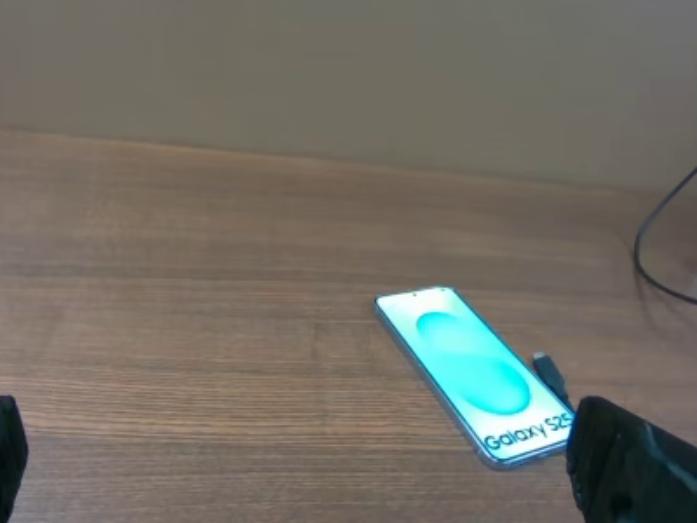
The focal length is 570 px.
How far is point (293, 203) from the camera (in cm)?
53.1
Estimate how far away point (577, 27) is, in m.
0.59
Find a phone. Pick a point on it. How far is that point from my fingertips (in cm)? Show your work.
Where the fingertips would meet: pixel (298, 427), depth ≈ 9.5 cm
Phone: pixel (514, 419), depth ≈ 32.6 cm
Forward = object depth − fingertip depth = 32.6 − 9.5 = 23.1 cm
Right of the fingertips ≈ 12.3 cm
Down from the fingertips ≈ 7.8 cm
Total distance = √(forward² + right² + down²) = √(23.1² + 12.3² + 7.8²) = 27.3 cm
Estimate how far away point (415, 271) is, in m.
0.46
